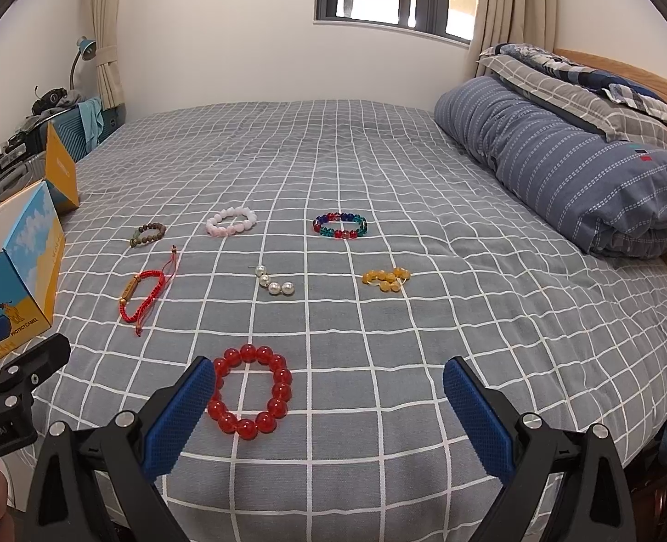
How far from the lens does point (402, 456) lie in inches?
6.12

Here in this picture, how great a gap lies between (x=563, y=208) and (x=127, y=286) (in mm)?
659

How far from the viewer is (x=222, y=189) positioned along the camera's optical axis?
46.4 cm

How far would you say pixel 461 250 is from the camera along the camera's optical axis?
350 mm

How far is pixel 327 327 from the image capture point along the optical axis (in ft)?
0.793

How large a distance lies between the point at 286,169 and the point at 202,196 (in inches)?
7.51

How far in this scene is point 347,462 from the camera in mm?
152

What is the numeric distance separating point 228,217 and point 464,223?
35.0cm

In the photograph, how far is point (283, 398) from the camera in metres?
0.181

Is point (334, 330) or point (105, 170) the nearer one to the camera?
point (334, 330)

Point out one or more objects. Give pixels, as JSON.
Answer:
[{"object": "red cord bracelet", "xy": [143, 290]}, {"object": "brown bead bracelet", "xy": [148, 233]}, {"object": "multicoloured bracelet", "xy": [339, 226]}, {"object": "pink bracelet", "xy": [231, 222]}, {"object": "open cardboard box", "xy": [17, 268]}, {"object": "red bead bracelet", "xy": [251, 391]}]

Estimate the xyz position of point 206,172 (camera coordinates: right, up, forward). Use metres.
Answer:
(-0.276, 0.217, 0.546)

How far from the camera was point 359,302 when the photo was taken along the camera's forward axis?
0.877 ft

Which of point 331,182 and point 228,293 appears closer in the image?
point 228,293

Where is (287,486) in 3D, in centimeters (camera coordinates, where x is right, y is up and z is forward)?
(-2.9, -13.3, 13.7)

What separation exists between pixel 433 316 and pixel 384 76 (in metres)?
1.164

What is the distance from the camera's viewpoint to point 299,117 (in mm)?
910

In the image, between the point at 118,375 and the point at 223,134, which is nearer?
the point at 118,375
